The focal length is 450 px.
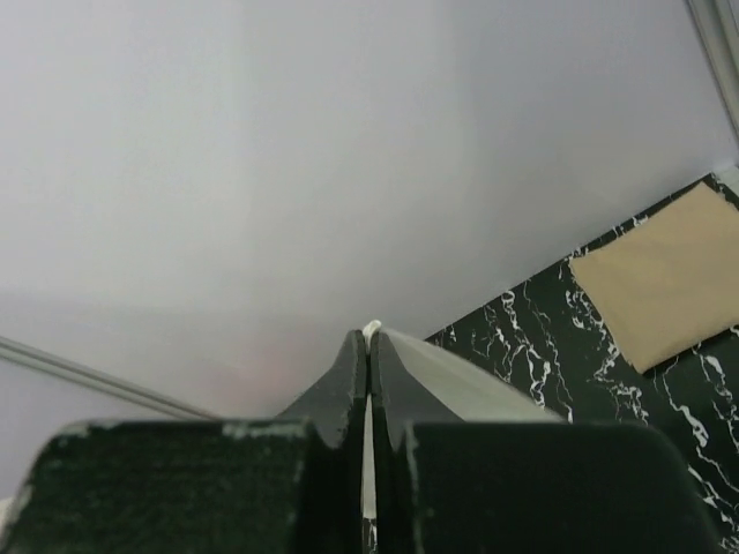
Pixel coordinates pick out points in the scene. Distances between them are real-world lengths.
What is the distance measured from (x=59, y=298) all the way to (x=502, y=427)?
0.957 m

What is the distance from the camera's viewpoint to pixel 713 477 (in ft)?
1.701

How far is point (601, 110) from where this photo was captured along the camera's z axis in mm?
615

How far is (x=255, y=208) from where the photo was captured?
692 mm

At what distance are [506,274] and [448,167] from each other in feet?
0.885

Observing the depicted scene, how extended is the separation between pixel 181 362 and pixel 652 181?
0.951 meters

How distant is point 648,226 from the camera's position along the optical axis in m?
0.695

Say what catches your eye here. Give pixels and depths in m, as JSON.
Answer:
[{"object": "folded tan tee", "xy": [664, 278], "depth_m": 0.639}]

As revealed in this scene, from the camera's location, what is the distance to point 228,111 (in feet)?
1.908

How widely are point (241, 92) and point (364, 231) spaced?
278 millimetres

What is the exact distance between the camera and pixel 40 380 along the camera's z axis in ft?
2.986

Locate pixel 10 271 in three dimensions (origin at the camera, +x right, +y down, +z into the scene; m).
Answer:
(-0.607, -0.017, 0.747)

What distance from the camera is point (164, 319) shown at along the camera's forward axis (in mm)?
859

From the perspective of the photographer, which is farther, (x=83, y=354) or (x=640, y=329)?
(x=83, y=354)

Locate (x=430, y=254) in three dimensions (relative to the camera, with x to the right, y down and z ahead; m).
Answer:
(0.097, -0.048, 0.789)

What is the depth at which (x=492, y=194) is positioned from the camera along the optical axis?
706mm

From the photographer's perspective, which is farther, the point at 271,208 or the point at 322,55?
the point at 271,208

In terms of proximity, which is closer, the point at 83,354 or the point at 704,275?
the point at 704,275
